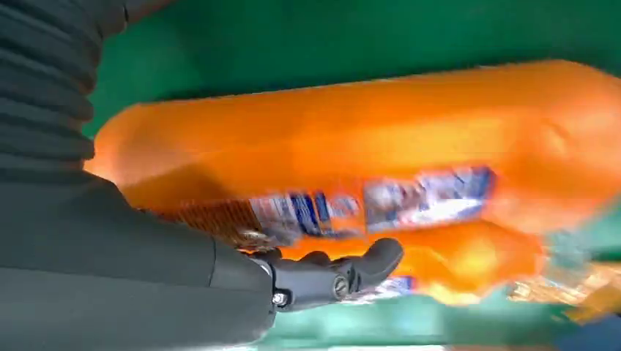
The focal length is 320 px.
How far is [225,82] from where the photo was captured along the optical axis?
0.517 ft

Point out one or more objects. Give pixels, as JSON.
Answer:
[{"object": "bottle", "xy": [352, 168]}]

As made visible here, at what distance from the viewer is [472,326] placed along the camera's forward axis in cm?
49.8

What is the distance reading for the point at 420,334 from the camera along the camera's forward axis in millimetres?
558

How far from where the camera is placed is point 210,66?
151 mm

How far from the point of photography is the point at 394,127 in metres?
0.131

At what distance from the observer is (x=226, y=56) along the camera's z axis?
0.482 ft

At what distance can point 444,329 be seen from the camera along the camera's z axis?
52.3cm

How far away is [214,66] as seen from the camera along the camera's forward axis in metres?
0.151
